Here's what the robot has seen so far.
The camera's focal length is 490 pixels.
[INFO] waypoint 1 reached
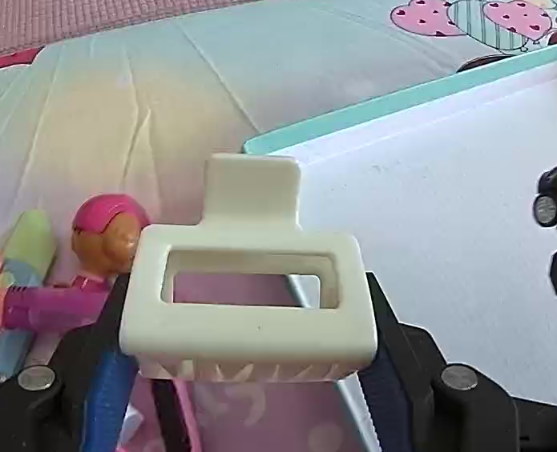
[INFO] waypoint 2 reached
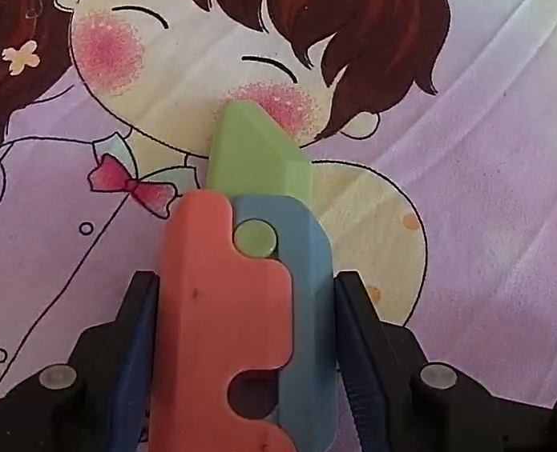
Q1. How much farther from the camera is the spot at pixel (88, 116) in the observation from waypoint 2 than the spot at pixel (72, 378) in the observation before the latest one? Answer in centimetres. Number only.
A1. 5.8

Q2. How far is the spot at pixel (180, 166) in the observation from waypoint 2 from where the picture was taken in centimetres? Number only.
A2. 13.8

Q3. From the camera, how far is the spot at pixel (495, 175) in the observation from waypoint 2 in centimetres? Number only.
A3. 15.2

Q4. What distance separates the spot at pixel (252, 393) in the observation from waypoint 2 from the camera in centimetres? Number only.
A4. 10.5

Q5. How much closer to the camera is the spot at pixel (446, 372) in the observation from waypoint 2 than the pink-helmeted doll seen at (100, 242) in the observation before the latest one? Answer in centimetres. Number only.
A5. 12.5

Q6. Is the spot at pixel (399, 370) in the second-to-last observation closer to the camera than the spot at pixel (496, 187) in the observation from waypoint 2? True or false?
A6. True.

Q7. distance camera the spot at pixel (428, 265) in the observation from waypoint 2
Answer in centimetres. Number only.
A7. 13.9

